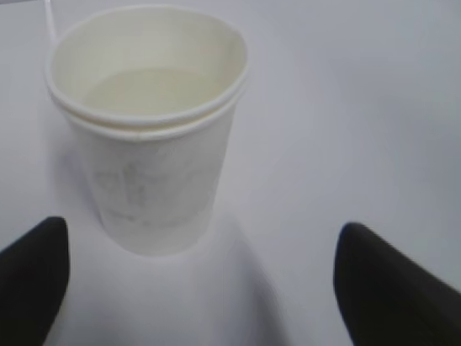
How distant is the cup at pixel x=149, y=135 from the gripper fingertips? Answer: 35 mm.
